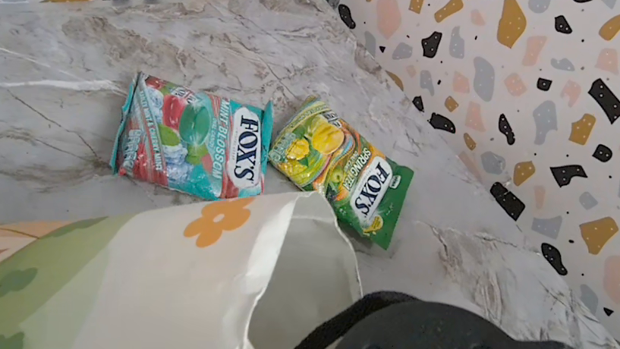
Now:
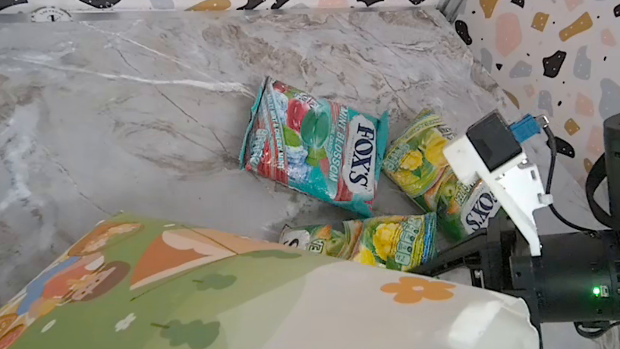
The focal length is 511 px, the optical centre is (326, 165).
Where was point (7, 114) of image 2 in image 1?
out of view
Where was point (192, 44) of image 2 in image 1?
[50, 40]
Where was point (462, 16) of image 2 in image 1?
[344, 0]
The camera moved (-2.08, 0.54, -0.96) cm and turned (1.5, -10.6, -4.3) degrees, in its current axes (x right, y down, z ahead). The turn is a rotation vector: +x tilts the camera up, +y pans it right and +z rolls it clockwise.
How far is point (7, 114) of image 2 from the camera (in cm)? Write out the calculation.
Same point in image 1: out of view, so can't triangulate
Depth by eye ~ 44.8 cm
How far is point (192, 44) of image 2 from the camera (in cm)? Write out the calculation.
Same point in image 1: (50, 40)
Lens distortion: small, but non-square pixels can throw off triangulation
Depth by eye ~ 58.8 cm
